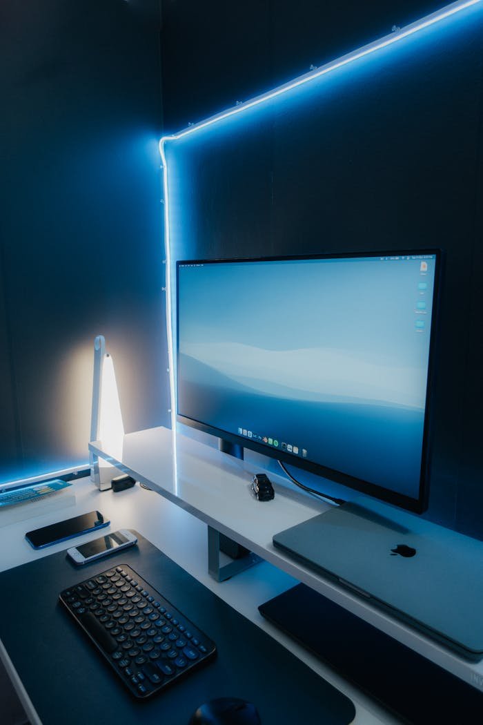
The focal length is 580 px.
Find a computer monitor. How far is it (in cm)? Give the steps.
Pixel: (315, 363)
Edge pixels: (178, 295), (426, 418)
Apparent size = √((426 - 178)² + (418 - 295)²) = 277 px
True size ≈ 43.5 cm
Depth = focal length · true size / apparent size = 580 · 43.5 / 277 = 91.1 cm
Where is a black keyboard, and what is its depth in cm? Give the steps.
Pixel: (137, 630)
Edge pixels: (79, 583), (191, 670)
Apparent size = √((191 - 79)² + (670 - 583)²) = 142 px
True size ≈ 20.6 cm
Depth = focal length · true size / apparent size = 580 · 20.6 / 142 = 84.1 cm
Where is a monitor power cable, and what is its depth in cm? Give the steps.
Pixel: (309, 489)
Edge pixels: (278, 462), (340, 505)
Apparent size = √((340 - 278)² + (505 - 462)²) = 75 px
True size ≈ 13.4 cm
Depth = focal length · true size / apparent size = 580 · 13.4 / 75 = 103.6 cm
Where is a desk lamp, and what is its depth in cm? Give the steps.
Pixel: (105, 416)
Edge pixels: (101, 335), (105, 489)
Apparent size = √((105 - 101)² + (489 - 335)²) = 154 px
True size ≈ 35.6 cm
Depth = focal length · true size / apparent size = 580 · 35.6 / 154 = 134.1 cm
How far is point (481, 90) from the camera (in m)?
0.85
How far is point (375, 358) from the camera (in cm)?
83.9
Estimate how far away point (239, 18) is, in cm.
123.4
